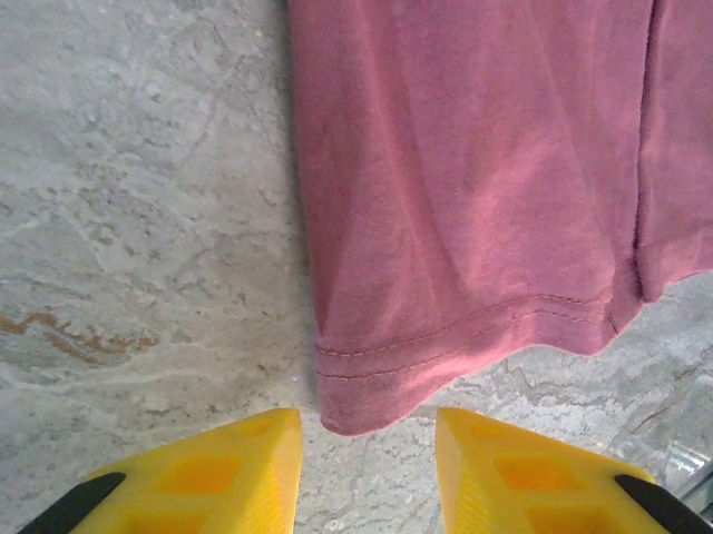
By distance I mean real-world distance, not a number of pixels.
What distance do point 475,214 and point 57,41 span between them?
0.299ft

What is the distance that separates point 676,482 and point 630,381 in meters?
0.12

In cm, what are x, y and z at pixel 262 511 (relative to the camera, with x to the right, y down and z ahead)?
(-1.5, 3.6, 6.3)

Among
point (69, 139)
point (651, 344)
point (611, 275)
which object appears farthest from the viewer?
point (651, 344)

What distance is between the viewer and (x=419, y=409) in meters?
0.13

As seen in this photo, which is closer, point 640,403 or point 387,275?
point 387,275

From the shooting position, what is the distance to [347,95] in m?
0.09

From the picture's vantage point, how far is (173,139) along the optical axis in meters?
0.08

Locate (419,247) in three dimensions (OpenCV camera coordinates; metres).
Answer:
(0.014, -0.005, 0.104)

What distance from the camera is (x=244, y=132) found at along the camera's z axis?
89 mm

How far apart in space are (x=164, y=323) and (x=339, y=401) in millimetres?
44

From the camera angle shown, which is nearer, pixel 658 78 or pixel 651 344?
pixel 658 78

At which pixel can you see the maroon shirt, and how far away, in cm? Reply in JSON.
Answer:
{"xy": [468, 201], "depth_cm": 10.9}

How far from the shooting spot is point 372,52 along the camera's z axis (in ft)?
0.30

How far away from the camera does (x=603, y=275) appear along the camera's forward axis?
135 mm

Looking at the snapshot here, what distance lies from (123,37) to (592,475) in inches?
4.07

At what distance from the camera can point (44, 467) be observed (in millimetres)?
83

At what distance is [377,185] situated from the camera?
0.312 feet
